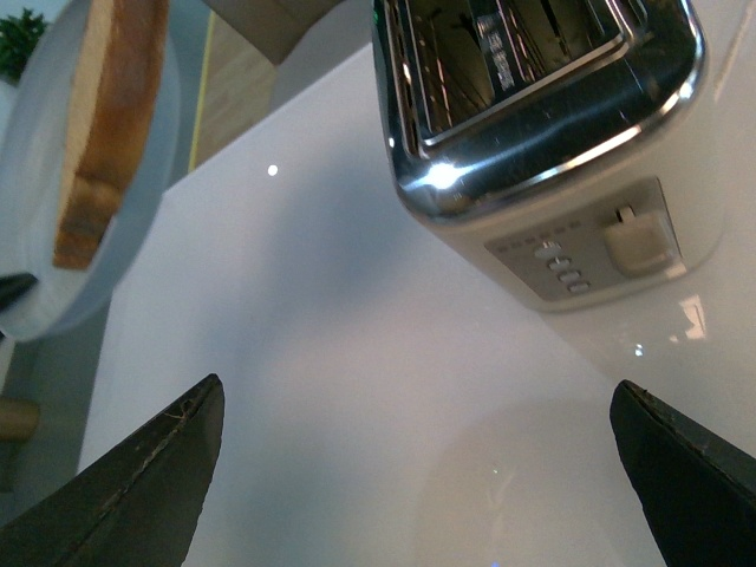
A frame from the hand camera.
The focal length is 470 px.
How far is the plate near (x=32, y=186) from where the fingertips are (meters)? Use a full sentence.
From the end effector fingertips to the plate near (x=32, y=186) it is 0.322 m.
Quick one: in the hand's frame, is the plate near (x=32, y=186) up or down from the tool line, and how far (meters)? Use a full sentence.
In the tool frame, the vertical correction needed to align with the plate near (x=32, y=186) is 0.024 m down.
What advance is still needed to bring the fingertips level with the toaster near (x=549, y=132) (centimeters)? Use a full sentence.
The axial distance from the jaws to the toaster near (x=549, y=132) is 13.9 cm.
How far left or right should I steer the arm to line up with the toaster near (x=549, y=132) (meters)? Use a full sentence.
The lateral offset of the toaster near (x=549, y=132) from the gripper fingertips is 0.067 m to the right.
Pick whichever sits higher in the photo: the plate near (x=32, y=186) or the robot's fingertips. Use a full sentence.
The plate near (x=32, y=186) is higher in the photo.
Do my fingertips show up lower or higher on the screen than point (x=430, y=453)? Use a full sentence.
In the picture, the fingertips appear higher than point (x=430, y=453).
